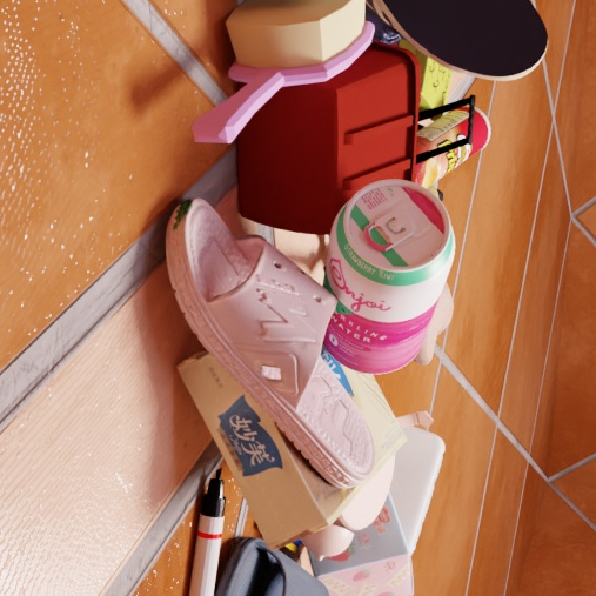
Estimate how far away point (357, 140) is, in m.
0.807
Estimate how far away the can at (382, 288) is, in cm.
80.6
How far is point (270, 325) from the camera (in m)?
0.714
